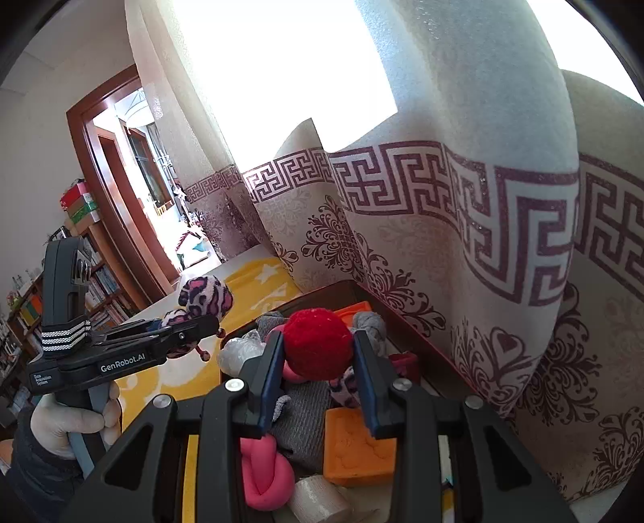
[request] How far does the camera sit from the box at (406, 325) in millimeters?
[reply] The camera is separated from the box at (406, 325) by 199 millimeters.
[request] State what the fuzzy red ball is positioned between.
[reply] The fuzzy red ball is between the two black gripper jaws.
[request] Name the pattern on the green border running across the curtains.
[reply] The border is purple rather than green, and it has a Greek key pattern.
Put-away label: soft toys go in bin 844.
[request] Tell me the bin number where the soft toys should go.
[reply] The soft toys should go in bin 844.
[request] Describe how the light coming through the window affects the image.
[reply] Bright light from the window overexposes the area behind the curtains to white.
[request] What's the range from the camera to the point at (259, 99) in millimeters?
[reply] Looking through the camera, the point at (259, 99) is about 257 millimeters away.
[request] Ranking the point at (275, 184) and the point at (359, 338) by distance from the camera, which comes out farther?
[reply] Comparing how far the point at (275, 184) and the point at (359, 338) are from the camera, the farther is the point at (275, 184).
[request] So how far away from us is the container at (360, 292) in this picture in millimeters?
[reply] The depth of the container at (360, 292) is 278 millimeters.
